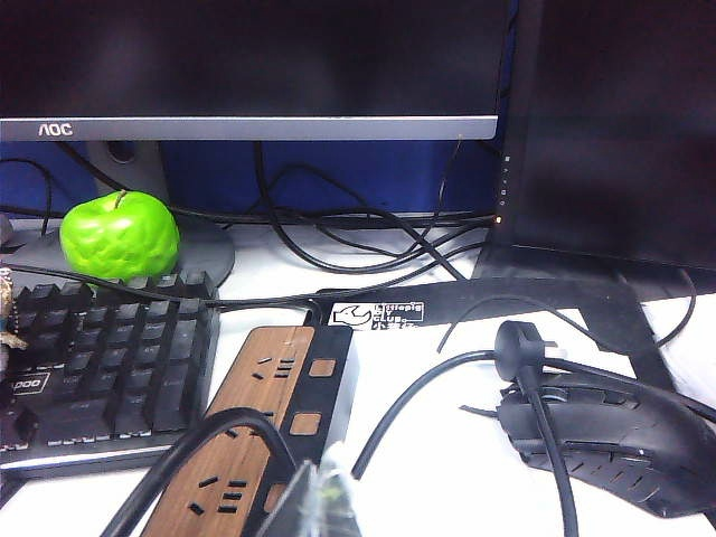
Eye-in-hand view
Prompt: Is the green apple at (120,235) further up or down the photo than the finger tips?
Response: The green apple at (120,235) is further up in the photo.

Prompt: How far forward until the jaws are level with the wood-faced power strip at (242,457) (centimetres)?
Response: The approach-axis offset between the TCP and the wood-faced power strip at (242,457) is 9.7 centimetres.

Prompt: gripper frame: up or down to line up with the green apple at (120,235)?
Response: To aim directly at the green apple at (120,235), the end effector must shift, in its own frame, down.

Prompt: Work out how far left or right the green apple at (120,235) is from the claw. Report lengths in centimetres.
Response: Taken left-right from the claw, the green apple at (120,235) is located 16.8 centimetres left.

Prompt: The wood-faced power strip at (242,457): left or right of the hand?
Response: Horizontally, the wood-faced power strip at (242,457) is offset from the gripper to the left.

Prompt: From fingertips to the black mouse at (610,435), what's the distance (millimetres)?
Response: Measured from the fingertips, the black mouse at (610,435) is 213 millimetres away.

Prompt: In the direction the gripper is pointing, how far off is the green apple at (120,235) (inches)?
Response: In the pointing direction, the distance still to close between the jaws and the green apple at (120,235) is 10.0 inches.

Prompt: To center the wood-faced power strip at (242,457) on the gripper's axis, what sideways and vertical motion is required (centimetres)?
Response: In the tool frame, pointing the fingers straight at the wood-faced power strip at (242,457) calls for a shift of 5.1 centimetres left and 12.3 centimetres down.

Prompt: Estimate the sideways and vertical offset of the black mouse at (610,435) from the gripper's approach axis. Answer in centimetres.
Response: The sideways and vertical offset from the gripper's axis to the black mouse at (610,435) is 12.9 centimetres right and 12.4 centimetres down.

